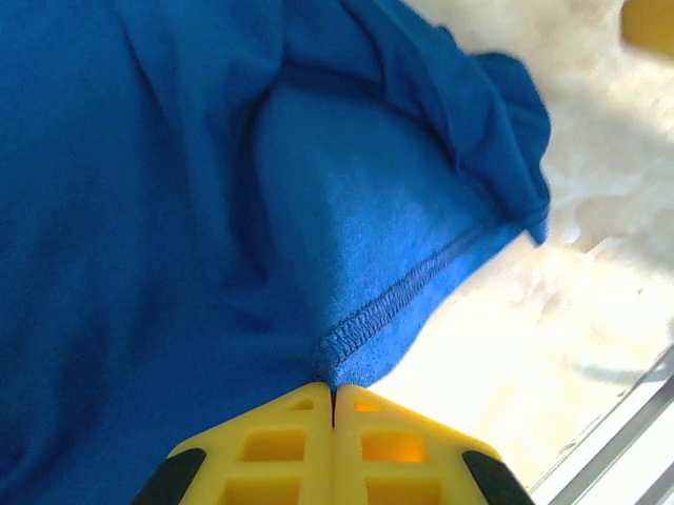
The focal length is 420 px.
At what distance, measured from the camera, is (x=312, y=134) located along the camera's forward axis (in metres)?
0.17

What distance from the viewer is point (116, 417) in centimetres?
16.7

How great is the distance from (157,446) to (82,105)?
0.485ft

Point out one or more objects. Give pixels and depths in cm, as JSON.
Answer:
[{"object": "pale counter", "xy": [590, 316], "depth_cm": 21.0}, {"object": "inside-out t-shirt", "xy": [158, 210], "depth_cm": 18.1}]

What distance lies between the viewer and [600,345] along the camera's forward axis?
20.8 cm

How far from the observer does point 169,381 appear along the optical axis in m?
0.17

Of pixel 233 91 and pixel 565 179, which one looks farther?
pixel 565 179

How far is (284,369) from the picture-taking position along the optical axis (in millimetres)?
159

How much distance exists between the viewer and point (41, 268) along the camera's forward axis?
17.3cm

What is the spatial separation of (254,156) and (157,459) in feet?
0.42

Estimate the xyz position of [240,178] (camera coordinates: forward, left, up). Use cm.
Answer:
(17.7, 3.8, 3.3)

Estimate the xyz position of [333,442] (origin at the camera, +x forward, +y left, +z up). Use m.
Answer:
(0.067, -0.001, -0.030)

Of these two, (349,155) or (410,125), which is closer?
(349,155)

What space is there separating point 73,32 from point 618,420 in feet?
1.03

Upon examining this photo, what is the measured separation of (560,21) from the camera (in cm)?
23.6

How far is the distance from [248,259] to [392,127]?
90 mm

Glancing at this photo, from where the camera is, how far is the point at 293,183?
16.2cm

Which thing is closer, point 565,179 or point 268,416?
point 268,416
